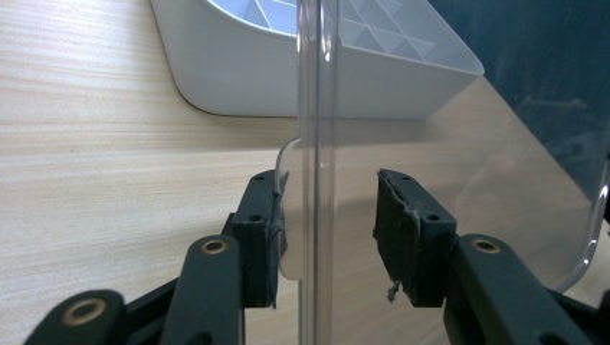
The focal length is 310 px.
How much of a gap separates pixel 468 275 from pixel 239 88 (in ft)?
0.580

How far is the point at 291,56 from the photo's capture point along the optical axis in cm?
19.2

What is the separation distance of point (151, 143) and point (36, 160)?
0.177 ft

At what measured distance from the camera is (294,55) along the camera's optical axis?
19.1 cm

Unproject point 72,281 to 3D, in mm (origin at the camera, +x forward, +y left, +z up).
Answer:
(131, 99, -46)

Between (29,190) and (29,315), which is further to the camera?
(29,190)

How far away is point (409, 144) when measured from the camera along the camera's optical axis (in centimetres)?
17.4

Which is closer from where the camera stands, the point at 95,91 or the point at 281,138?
the point at 95,91

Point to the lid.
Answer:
(317, 108)

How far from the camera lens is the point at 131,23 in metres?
0.235

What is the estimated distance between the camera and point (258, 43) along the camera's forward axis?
176 millimetres

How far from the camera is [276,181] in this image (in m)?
0.100

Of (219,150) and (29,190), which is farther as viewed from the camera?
(219,150)

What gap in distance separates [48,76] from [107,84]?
1.13 inches

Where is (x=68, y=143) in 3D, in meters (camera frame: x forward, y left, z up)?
(0.162, 0.124, 0.016)

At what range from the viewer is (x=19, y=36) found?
18.5 centimetres

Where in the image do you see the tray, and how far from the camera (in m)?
(238, 74), 0.193 m

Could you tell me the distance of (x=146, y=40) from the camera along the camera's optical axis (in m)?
0.232

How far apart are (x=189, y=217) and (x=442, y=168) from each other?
0.486ft
